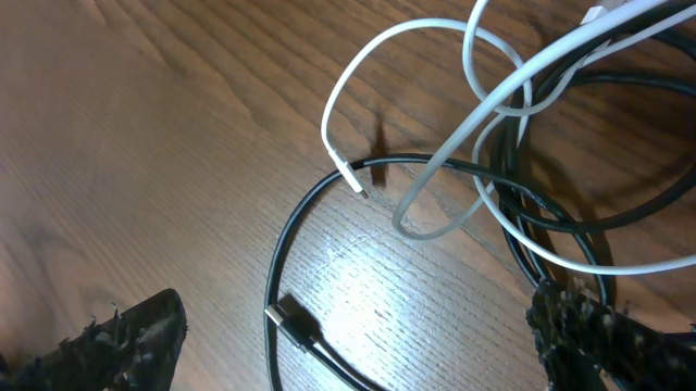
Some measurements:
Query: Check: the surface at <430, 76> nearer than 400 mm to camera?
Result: yep
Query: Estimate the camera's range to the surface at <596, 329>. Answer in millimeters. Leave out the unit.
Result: 71
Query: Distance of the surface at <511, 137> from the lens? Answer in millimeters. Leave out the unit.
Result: 149
